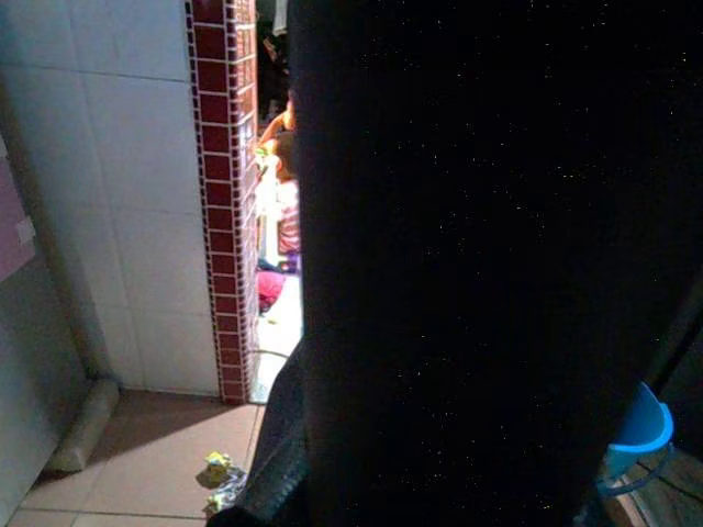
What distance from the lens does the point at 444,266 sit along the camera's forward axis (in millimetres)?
63

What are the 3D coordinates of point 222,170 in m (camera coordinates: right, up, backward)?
(-0.231, 0.152, -0.791)

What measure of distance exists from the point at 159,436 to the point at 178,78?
76.3cm

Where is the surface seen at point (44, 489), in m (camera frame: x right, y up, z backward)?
(-0.608, -0.460, -0.880)

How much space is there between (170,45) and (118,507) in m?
0.854

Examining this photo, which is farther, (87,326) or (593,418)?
(87,326)

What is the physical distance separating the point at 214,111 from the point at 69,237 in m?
0.420

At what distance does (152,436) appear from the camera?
3.276 feet

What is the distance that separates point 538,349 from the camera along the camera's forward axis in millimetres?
64

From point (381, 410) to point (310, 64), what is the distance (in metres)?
0.051

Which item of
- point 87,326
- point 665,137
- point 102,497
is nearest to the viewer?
point 665,137

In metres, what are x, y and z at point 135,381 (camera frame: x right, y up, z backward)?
(-0.529, -0.305, -1.084)

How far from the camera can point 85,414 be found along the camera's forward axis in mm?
946

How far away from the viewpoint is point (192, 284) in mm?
929

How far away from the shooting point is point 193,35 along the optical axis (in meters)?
0.683

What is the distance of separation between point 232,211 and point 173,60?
0.266 meters

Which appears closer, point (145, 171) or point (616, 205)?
point (616, 205)

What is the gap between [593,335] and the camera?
6.3 centimetres

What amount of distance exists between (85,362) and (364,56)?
3.923 ft

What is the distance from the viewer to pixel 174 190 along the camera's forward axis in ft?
2.703

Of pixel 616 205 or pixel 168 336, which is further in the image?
pixel 168 336

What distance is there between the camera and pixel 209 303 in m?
0.950

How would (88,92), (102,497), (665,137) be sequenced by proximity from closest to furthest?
(665,137) < (88,92) < (102,497)
